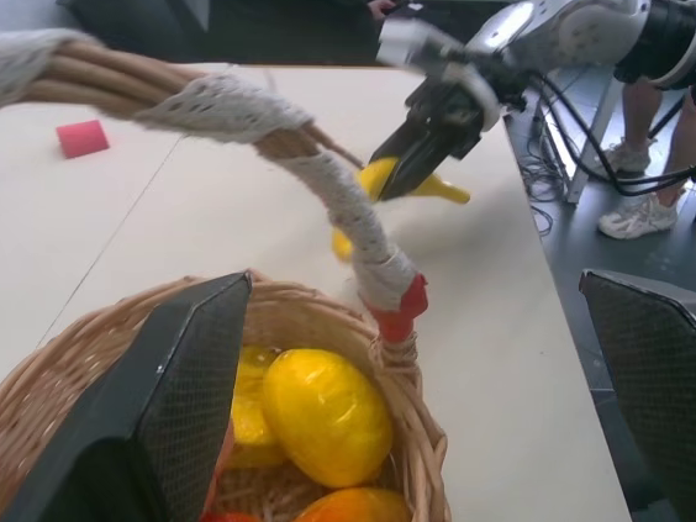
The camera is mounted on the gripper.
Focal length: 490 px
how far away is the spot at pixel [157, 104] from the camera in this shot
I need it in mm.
95mm.
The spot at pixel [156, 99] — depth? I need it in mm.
94mm.
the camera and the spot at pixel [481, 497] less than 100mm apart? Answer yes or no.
No.
